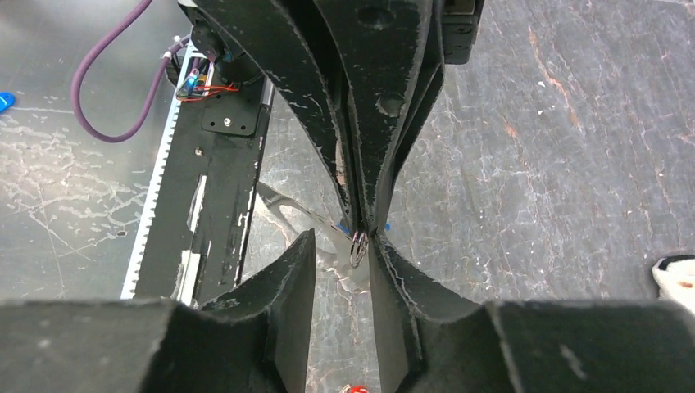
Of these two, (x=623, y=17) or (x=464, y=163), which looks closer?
(x=464, y=163)

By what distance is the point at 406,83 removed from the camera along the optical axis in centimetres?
9.1

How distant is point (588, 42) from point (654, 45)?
10.7 centimetres

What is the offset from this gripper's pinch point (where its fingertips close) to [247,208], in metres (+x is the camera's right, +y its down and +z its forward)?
(-0.121, -0.003, 0.291)

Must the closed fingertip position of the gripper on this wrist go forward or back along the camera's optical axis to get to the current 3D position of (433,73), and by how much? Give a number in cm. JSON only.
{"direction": "back", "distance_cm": 1.8}

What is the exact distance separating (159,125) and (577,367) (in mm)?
514

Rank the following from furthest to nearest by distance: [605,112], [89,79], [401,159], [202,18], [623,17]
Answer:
[623,17]
[605,112]
[89,79]
[202,18]
[401,159]

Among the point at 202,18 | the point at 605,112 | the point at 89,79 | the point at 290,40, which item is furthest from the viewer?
the point at 605,112

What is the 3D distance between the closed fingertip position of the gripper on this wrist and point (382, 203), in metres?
0.022

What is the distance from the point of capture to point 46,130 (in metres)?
0.446

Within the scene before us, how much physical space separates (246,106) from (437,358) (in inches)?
18.17

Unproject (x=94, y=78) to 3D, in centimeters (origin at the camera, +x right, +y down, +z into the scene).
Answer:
(-33.6, -16.0, 46.9)

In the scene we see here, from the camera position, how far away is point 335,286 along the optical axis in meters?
0.424

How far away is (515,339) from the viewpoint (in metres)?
0.031

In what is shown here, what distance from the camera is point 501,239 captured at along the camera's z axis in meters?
0.452

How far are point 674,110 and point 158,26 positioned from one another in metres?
0.757

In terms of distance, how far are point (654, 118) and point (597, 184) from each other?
0.149 metres

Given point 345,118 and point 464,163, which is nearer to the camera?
point 345,118

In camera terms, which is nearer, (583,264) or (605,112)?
(583,264)

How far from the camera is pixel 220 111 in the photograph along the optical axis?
1.511ft

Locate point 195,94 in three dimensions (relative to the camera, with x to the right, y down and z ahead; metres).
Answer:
(-0.199, -0.137, 0.468)

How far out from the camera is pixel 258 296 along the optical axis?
3.11 inches

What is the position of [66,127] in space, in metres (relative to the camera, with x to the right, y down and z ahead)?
(-0.357, -0.090, 0.449)

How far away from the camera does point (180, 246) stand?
1.383ft

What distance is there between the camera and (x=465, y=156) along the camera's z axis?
0.478 meters

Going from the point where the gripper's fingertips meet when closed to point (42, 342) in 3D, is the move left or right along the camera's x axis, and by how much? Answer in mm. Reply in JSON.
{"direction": "left", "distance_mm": 25}

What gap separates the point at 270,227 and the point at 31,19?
1.455 ft
